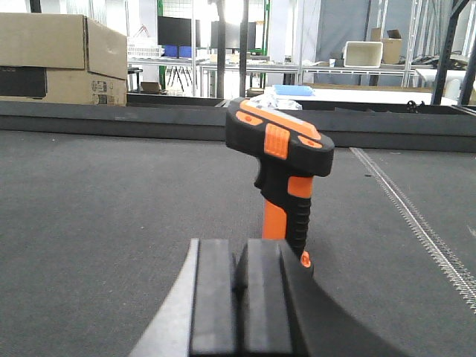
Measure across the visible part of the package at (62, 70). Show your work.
Actual size ≈ 21.7 cm
Edges: (61, 102), (64, 15)
Size in pixels = √((64 − 61)² + (102 − 15)²) = 87 px
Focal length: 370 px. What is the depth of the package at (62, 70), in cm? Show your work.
Distance from the camera = focal length × actual size ÷ size in pixels = 370 × 21.7 ÷ 87 = 92.3 cm
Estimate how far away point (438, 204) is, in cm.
59.5
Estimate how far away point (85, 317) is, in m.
0.337
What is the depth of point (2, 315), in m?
0.336
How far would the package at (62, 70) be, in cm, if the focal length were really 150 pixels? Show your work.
Distance from the camera = focal length × actual size ÷ size in pixels = 150 × 21.7 ÷ 87 = 37.4 cm
